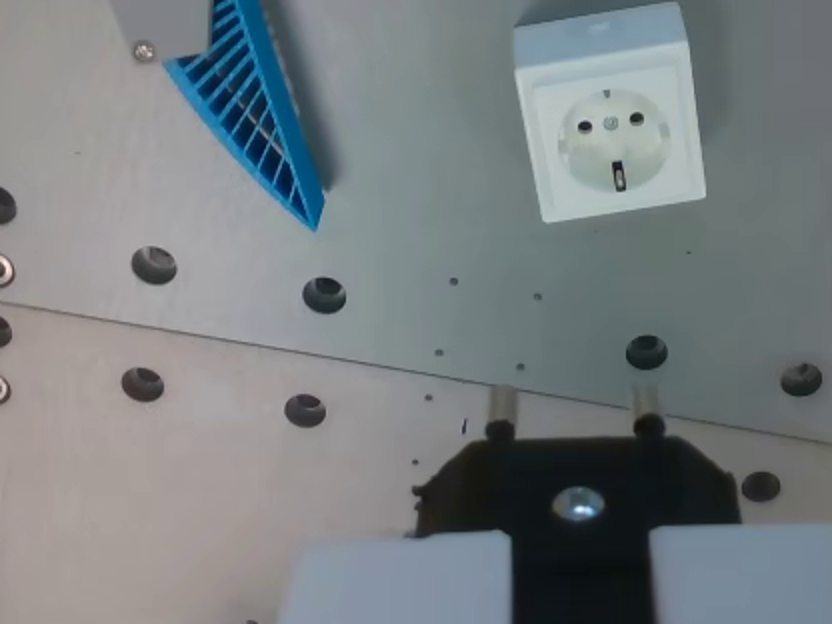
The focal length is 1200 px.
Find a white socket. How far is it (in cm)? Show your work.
Pixel: (607, 81)
Opposite edges: (595, 16), (625, 208)
Size in the image = sqrt((625 - 595)^2 + (208 - 16)^2) = 194 px
True size ≈ 7.1 cm
Distance = focal length * true size / size in the image = 1200 * 7.1 / 194 = 43.9 cm
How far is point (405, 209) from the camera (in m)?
0.492
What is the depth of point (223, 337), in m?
0.521
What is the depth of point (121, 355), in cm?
52.7
